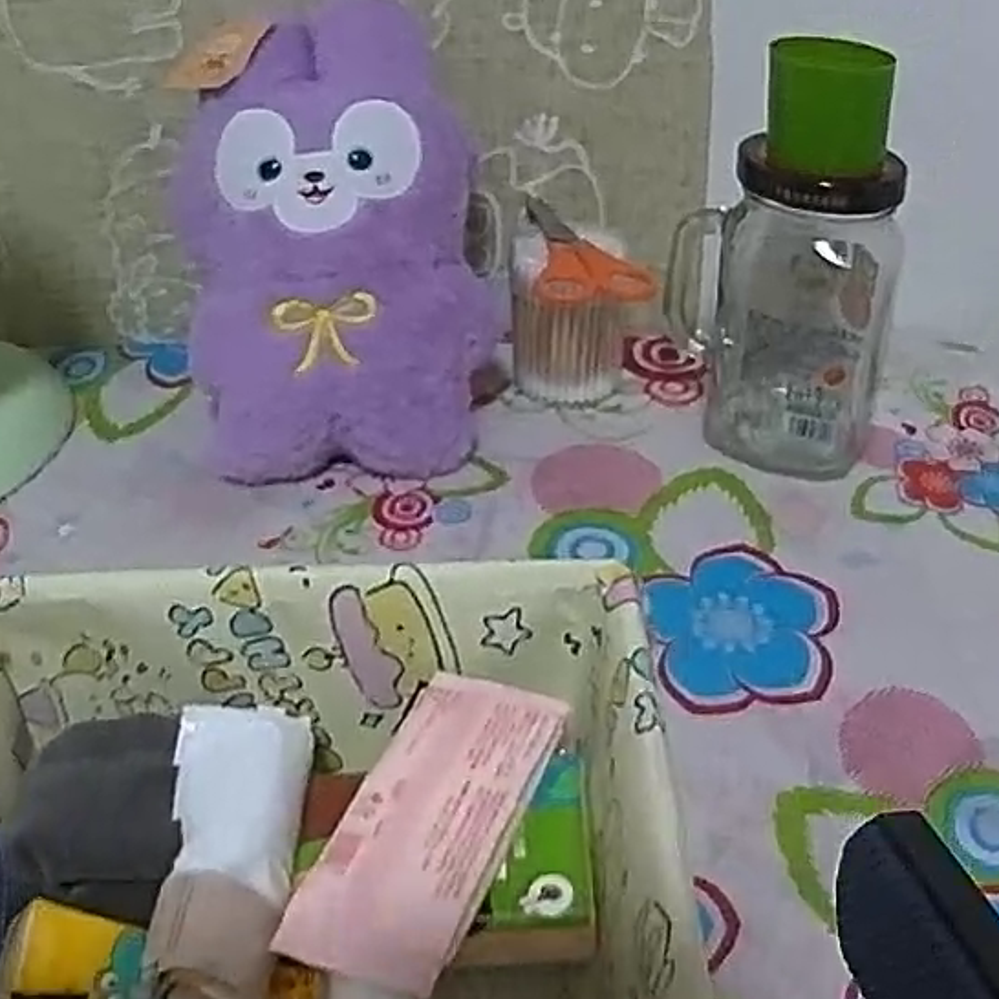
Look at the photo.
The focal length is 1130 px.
Who's closer to the camera, the pink packet or the purple plush?
The pink packet.

What's the purple plush's width? (Unit: cm)
12.0 cm.

